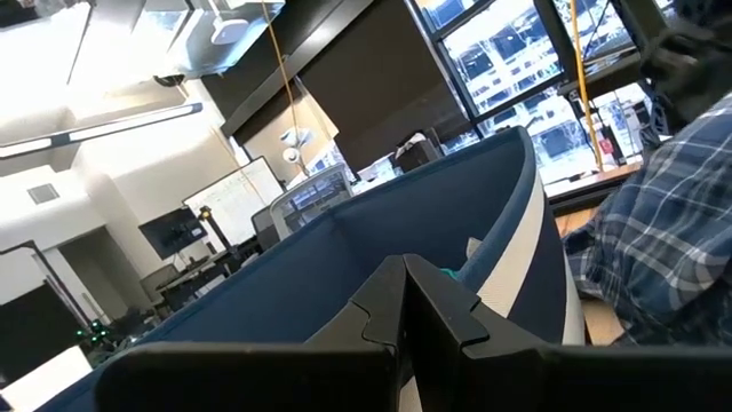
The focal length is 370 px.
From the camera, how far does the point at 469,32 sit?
7.108 feet

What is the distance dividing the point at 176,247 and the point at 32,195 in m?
1.30

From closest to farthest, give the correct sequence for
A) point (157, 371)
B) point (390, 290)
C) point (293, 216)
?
1. point (157, 371)
2. point (390, 290)
3. point (293, 216)

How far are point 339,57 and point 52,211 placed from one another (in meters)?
2.19

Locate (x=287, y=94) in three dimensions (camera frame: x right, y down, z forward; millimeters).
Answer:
(-570, -799, 2575)

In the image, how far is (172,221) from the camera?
78.86 inches

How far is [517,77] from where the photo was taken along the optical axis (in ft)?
7.12

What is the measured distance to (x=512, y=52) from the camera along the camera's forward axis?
212.9cm

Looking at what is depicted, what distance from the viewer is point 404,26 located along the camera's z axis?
2147 mm

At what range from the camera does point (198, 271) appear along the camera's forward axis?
2.10 metres

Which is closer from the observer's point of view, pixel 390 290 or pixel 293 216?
pixel 390 290

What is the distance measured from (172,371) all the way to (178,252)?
7.311ft

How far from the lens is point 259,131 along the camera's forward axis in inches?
109.09

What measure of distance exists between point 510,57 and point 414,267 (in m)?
2.38

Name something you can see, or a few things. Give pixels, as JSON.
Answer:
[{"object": "bin wall", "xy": [342, 252]}]

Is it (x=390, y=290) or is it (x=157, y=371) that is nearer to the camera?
(x=157, y=371)

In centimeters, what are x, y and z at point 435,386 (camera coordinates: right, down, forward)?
(1.3, 3.5, 7.3)

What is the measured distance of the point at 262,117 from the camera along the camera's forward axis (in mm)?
2710
